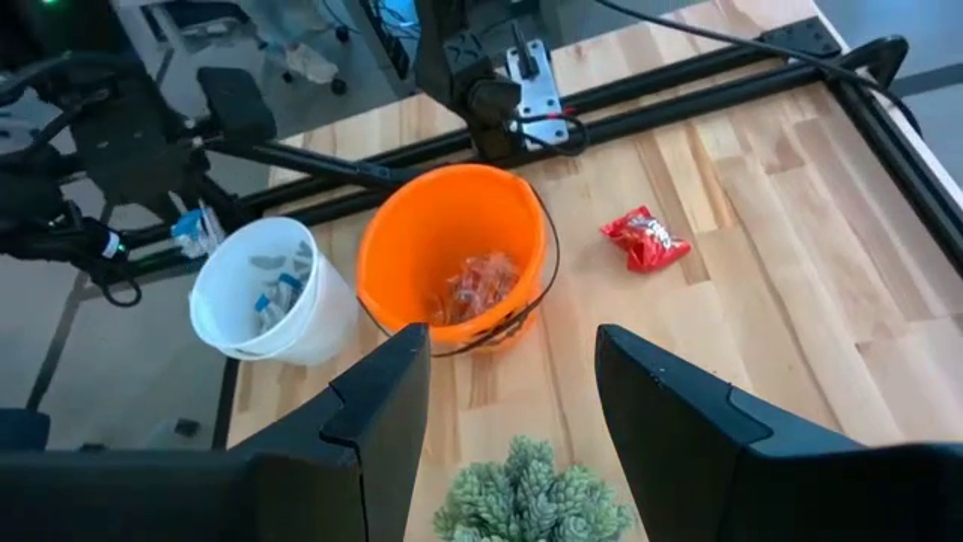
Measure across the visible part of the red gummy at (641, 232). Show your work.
Real size ≈ 6.6 cm
Opposite edges: (628, 214), (666, 265)
Size in pixels = sqrt((666 - 628)^2 + (265 - 214)^2) = 64 px
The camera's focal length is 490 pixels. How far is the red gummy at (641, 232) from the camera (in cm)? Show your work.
Distance from the camera = focal length * real size / size in pixels = 490 * 6.6 / 64 = 50.5 cm
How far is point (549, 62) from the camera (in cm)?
66.3
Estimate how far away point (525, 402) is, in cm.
46.5
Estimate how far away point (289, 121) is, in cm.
215.3
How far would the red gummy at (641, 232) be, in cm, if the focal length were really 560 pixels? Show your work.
Distance from the camera = focal length * real size / size in pixels = 560 * 6.6 / 64 = 57.8 cm
